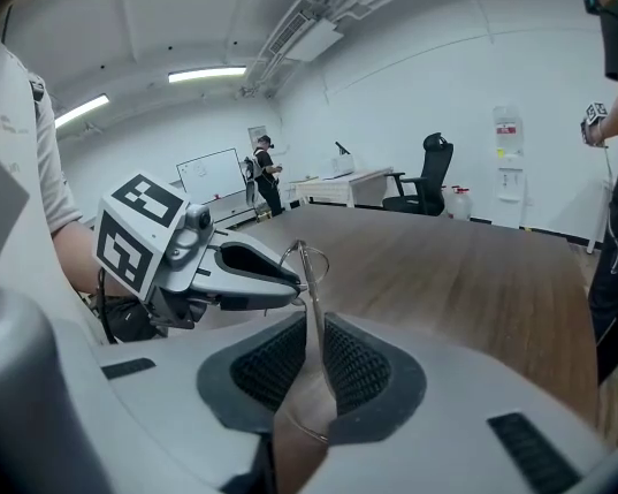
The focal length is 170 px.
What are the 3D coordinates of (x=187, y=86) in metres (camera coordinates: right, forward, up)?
(-2.512, 2.232, 3.116)

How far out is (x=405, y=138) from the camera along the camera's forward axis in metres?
1.814

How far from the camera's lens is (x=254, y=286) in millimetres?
158

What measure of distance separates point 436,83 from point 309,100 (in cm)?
244.8

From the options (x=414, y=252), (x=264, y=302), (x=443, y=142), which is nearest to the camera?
(x=264, y=302)

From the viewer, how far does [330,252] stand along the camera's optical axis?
48.2 centimetres

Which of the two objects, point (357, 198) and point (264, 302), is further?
point (357, 198)

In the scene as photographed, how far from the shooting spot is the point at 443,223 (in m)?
0.440

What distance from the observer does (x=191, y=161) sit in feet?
9.496

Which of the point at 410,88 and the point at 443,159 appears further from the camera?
the point at 410,88

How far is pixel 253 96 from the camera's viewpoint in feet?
10.712

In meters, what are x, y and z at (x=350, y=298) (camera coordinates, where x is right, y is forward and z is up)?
(0.076, 0.317, -0.098)

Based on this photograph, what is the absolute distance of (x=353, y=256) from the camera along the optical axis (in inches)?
17.19

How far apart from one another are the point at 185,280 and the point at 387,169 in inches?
101.88

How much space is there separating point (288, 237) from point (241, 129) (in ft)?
13.648

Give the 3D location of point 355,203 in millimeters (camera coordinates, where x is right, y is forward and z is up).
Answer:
(552, 2001, 522)

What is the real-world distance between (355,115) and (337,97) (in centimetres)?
51.5

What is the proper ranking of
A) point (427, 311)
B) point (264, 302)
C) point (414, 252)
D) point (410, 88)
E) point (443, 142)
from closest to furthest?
point (264, 302), point (427, 311), point (414, 252), point (443, 142), point (410, 88)

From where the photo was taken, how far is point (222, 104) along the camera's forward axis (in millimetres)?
3040

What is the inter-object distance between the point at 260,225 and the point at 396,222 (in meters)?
0.651

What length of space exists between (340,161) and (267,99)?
329.9 cm

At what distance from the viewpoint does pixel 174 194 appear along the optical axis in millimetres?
140

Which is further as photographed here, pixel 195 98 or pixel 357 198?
pixel 195 98
